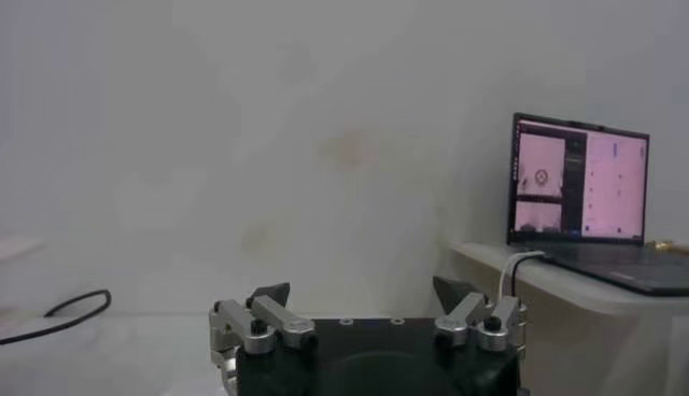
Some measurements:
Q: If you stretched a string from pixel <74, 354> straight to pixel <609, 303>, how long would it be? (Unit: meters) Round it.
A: Measured in 3D, the distance from pixel <74, 354> to pixel <609, 303> is 0.68 m.
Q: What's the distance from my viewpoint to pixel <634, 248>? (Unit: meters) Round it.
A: From the lens, pixel <634, 248> is about 0.73 m away.
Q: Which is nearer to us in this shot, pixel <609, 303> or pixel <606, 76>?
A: From the camera's viewpoint, the closer of pixel <609, 303> and pixel <606, 76> is pixel <609, 303>.
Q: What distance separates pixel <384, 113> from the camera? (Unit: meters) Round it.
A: From where the picture was taken, pixel <384, 113> is about 0.70 m away.
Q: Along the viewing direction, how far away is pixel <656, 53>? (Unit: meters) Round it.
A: In this image, the depth of pixel <656, 53> is roughly 0.86 m.
